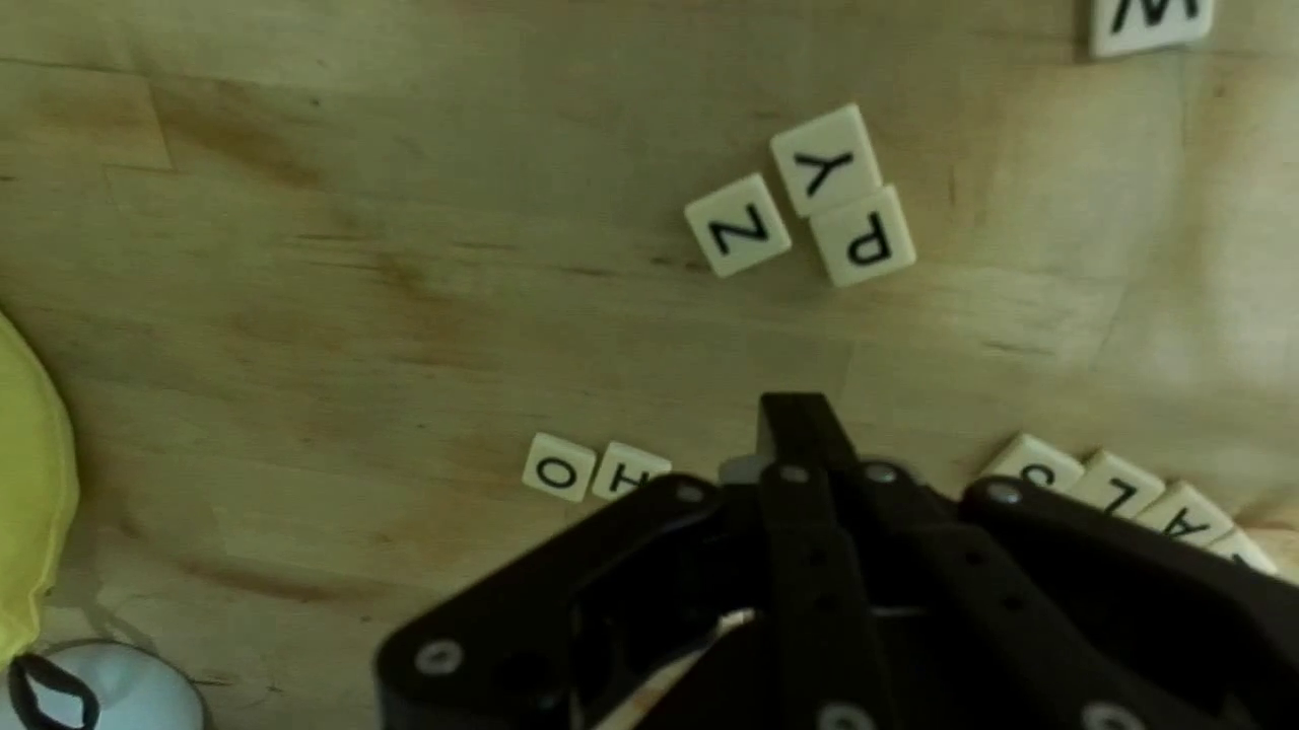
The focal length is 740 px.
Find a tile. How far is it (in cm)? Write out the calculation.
Position in the image: (827, 163)
Endpoints: (782, 177), (871, 146)
Size in the image = √((871 − 782)² + (177 − 146)²) = 94 px
Real size ≈ 1.9 cm
Distance = focal length × real size ÷ size in the image = 740 × 1.9 ÷ 94 = 15.0 cm
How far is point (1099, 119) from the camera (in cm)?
14.7
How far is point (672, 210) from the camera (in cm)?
17.1
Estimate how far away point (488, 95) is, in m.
0.164
